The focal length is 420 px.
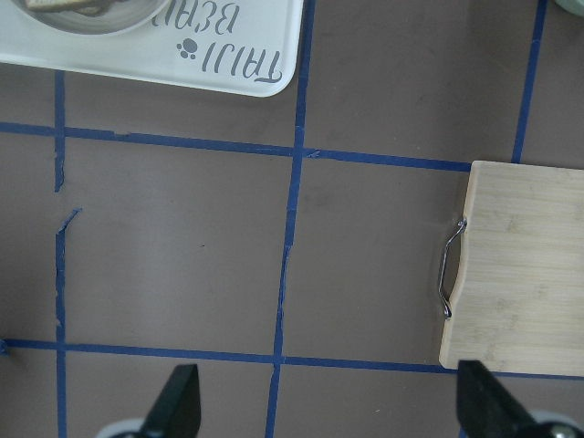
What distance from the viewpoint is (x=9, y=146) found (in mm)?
432

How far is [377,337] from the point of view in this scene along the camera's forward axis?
49.0cm

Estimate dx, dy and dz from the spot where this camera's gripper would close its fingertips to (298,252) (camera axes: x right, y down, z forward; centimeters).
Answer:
(-0.6, -2.1, 30.7)

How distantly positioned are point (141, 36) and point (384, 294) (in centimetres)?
37.2

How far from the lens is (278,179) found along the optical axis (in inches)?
17.76

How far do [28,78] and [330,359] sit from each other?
1.438ft

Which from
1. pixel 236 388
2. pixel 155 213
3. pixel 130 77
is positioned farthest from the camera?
pixel 236 388

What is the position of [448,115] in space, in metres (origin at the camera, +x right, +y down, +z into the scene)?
(0.162, -0.109, 0.446)

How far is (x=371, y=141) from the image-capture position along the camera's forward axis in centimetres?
44.8

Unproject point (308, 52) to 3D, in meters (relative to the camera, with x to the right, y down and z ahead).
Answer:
(0.015, -0.168, 0.428)

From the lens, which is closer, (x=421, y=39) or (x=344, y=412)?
(x=421, y=39)

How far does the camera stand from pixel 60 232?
17.64 inches

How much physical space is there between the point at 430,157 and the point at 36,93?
0.409 m

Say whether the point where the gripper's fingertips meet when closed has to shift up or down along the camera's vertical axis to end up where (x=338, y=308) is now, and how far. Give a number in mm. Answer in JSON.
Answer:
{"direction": "down", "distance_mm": 44}

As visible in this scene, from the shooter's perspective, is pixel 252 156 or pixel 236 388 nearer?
pixel 252 156

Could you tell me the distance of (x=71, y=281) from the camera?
0.458 metres

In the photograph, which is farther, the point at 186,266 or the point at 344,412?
the point at 344,412

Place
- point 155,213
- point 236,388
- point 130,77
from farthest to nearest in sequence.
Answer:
point 236,388, point 155,213, point 130,77

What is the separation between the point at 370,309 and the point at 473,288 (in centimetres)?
11.5

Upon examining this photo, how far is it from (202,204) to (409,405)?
341mm

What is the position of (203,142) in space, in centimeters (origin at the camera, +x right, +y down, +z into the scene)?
(-9.4, -7.9, 44.0)

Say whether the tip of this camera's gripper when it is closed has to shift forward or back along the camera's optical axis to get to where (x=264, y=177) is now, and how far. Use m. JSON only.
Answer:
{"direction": "forward", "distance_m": 0.290}

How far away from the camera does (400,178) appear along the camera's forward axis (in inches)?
17.97

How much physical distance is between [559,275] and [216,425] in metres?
0.429

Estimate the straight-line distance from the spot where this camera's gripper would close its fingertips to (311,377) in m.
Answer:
0.360

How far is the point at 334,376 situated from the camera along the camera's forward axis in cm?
49.7

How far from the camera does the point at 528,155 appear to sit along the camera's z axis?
457 mm
